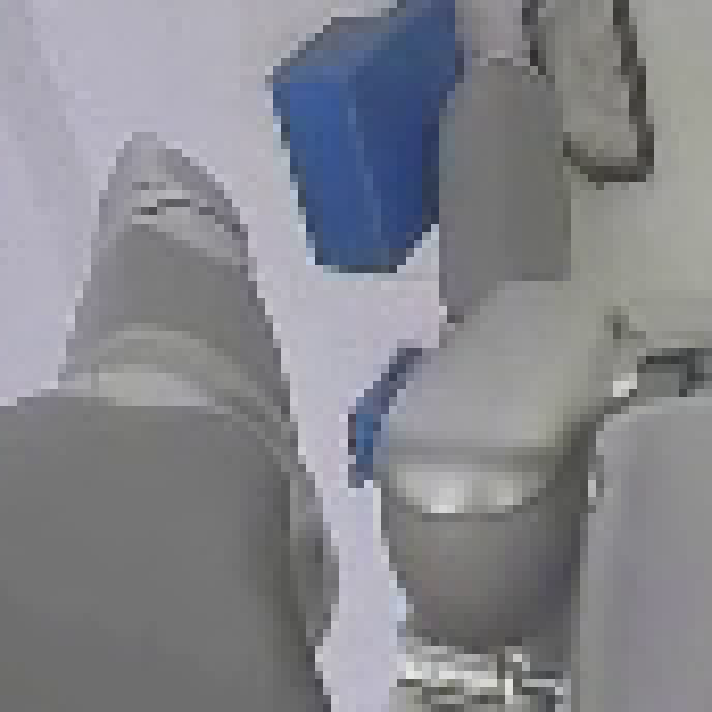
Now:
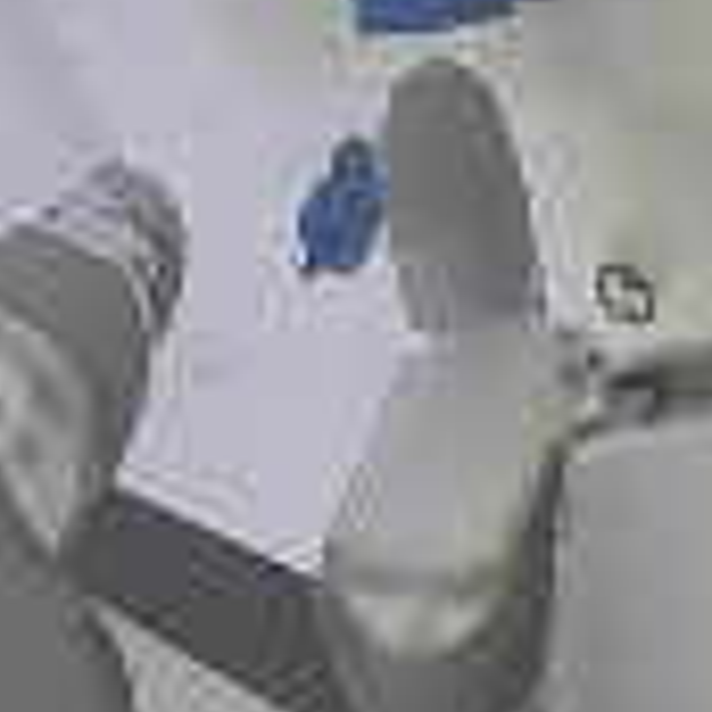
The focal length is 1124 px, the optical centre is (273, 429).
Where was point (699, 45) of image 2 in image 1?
out of view
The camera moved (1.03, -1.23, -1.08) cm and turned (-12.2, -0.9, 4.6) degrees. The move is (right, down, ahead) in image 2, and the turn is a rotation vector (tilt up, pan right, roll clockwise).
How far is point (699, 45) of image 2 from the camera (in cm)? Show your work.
Same point in image 1: out of view, so can't triangulate
Depth: about 12.6 cm
